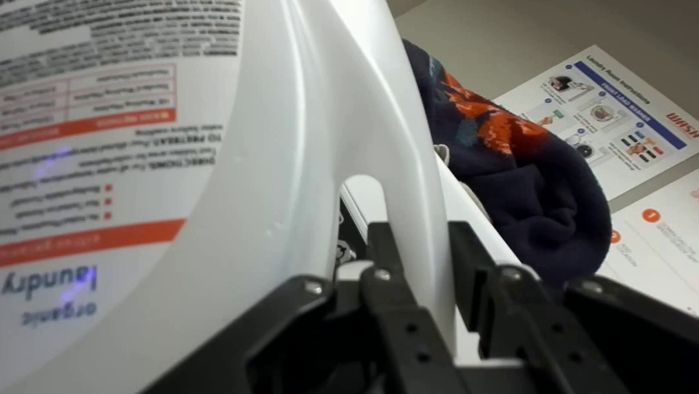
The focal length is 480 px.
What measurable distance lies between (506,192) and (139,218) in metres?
0.425

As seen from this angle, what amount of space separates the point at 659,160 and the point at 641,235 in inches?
8.13

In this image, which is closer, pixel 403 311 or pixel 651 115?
pixel 403 311

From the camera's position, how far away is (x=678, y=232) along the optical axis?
3.491 feet

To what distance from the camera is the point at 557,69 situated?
1.354 m

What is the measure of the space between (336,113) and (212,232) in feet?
0.207

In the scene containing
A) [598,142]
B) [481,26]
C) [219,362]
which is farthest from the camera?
[481,26]

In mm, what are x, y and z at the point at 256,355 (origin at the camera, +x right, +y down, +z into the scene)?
(-19, 31, 94)

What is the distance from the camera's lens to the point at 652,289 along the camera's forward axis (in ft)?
3.333

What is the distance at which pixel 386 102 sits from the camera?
173 millimetres

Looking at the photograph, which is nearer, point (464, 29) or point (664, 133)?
point (664, 133)

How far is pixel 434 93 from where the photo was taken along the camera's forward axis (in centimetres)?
52.7

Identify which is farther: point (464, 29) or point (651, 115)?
point (464, 29)

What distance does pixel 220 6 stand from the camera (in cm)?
17.5

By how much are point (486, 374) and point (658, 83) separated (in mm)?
1427

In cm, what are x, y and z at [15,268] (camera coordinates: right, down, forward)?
(-10.4, 2.2, 14.5)

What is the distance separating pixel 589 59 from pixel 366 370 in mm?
1455

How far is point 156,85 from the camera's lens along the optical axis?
0.164m

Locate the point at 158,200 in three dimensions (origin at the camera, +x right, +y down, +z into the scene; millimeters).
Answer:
(-62, 1, 153)

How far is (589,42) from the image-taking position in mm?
1377

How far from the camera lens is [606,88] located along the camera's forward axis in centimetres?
128.7

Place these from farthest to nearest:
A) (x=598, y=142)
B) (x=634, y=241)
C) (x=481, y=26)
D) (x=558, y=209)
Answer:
(x=481, y=26) → (x=598, y=142) → (x=634, y=241) → (x=558, y=209)
